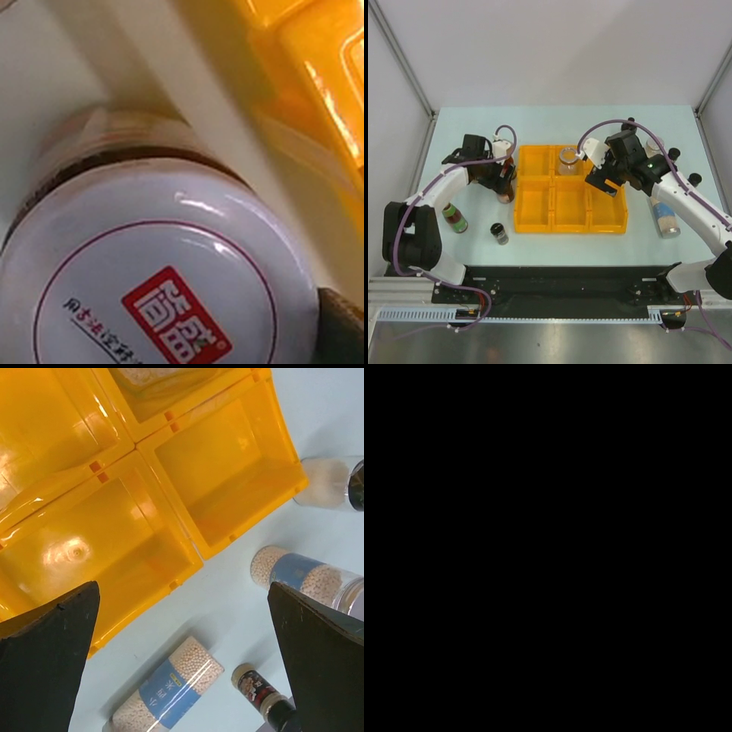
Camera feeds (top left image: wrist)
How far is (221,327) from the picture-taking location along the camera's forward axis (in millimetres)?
130

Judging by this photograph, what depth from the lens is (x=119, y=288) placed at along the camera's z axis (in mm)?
126

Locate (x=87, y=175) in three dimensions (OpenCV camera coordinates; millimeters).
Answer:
(-17, -1, 128)

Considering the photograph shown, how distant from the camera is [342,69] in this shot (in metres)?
0.140

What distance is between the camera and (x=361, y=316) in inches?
4.96

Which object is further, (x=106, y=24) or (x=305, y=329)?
(x=106, y=24)

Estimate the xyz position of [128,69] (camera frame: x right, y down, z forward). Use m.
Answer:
(-0.016, -0.032, 0.213)

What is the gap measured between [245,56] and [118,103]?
4.0 centimetres

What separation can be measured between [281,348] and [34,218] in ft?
0.165

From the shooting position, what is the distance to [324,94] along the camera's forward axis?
141mm

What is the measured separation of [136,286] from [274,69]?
57 mm

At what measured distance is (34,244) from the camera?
12.5 centimetres

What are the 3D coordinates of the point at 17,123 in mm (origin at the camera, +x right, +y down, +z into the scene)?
(-48, -17, 212)

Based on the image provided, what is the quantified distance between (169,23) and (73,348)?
11.4 centimetres

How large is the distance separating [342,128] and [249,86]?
0.079m

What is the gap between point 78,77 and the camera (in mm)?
211

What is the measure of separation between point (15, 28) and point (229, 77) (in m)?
0.064

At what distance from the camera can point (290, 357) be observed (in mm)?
133

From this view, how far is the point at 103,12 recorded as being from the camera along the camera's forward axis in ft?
0.683
